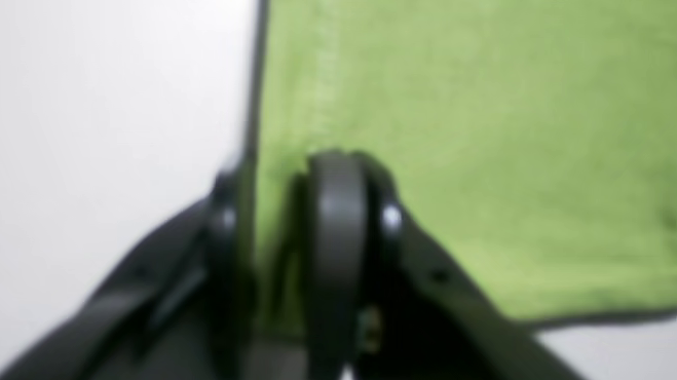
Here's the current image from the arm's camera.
Find the depth of the spot at (615,204). Report lengths in inches. Leave out the unit.
Answer:
6
Find the depth of the spot at (37,13). Report lengths in inches. Leave out the unit.
Answer:
5
Find the depth of the spot at (19,159). Report lengths in inches. Leave out the unit.
Answer:
4
Find the depth of the spot at (428,122). Report lengths in inches. Leave out the unit.
Answer:
5
Find the depth of the spot at (172,89). Report lengths in inches. Leave out the unit.
Answer:
5
Find the depth of the spot at (596,254). Report lengths in inches. Leave out the unit.
Answer:
6
Determine whether the spot at (213,165) is located at a distance greater than 11 in from the camera. Answer yes or no.
Answer:
No.
What is the direct line distance between the spot at (596,254) and the spot at (213,165)? Report lengths in inches. Leave out the unit.
Answer:
4
